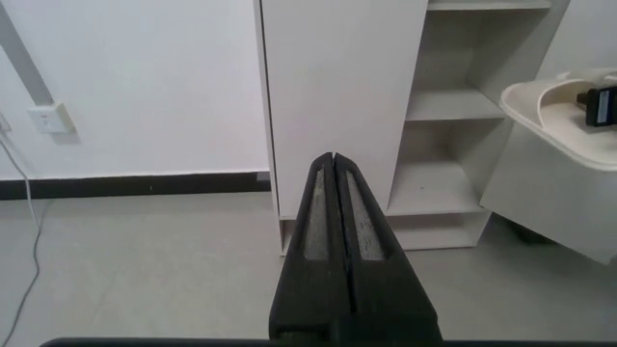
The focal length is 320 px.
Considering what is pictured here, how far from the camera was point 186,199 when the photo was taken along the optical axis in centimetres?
78.5

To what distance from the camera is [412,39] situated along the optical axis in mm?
406

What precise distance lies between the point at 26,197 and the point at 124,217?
0.270 meters

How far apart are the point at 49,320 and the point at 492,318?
0.805 m

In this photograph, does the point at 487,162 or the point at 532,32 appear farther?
the point at 487,162

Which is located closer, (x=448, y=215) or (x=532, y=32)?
(x=532, y=32)

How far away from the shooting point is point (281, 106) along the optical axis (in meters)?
0.449

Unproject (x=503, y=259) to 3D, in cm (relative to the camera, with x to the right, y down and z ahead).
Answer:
(42.0, 17.7, 66.3)

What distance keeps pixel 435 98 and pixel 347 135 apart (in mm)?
221

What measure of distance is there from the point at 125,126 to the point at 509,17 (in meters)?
0.772

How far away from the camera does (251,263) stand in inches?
25.73

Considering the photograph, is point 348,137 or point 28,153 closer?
point 348,137

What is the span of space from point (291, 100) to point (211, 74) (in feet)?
0.913

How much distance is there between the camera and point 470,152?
645 millimetres

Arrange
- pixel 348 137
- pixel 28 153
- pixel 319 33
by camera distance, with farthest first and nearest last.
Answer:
pixel 28 153, pixel 348 137, pixel 319 33

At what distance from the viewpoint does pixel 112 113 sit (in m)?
0.674

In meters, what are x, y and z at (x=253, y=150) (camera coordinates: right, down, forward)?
(-0.126, -0.062, 0.743)

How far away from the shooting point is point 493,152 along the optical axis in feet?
1.841

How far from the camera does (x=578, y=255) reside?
0.672 m

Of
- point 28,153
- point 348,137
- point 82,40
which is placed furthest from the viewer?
point 28,153

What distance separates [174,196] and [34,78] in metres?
0.362

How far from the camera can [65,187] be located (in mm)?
763

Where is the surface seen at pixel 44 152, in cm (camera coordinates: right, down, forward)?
(-60.2, -5.5, 71.8)
